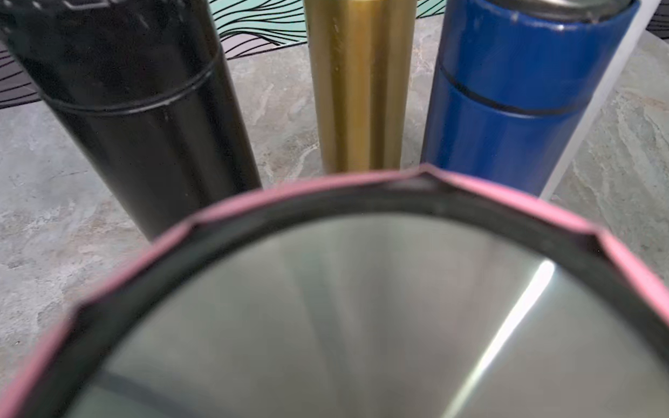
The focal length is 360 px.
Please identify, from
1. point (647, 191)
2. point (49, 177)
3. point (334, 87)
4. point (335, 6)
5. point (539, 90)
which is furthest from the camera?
point (49, 177)

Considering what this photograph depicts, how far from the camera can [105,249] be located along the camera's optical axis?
34.9cm

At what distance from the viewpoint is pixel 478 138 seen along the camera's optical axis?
140mm

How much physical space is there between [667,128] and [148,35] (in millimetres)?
550

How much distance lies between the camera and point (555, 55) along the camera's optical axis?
111mm

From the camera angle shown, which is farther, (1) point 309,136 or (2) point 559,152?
(1) point 309,136

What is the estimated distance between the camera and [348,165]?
10.69 inches

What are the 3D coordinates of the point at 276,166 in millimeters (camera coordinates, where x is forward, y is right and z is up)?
(405, -59, 39)

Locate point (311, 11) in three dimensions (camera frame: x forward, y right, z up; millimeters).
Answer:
(211, -11, 98)

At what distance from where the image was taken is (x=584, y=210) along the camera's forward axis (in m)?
0.341

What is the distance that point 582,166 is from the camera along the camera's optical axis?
1.248ft

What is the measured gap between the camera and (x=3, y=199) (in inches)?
15.61

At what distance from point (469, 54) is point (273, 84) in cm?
40.6

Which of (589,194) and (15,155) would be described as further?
(15,155)

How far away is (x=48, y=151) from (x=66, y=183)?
60 millimetres

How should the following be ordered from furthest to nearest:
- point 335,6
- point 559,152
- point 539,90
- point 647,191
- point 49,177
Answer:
point 49,177, point 647,191, point 335,6, point 559,152, point 539,90

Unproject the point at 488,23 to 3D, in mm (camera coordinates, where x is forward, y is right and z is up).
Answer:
(116, 49, 55)

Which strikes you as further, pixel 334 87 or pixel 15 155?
pixel 15 155

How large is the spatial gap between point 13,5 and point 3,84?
1.657ft

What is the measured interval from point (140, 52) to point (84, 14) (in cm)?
1.4

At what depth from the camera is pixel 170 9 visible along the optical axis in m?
0.127

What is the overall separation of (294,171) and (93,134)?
0.857ft

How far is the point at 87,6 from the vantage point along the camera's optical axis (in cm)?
11.5
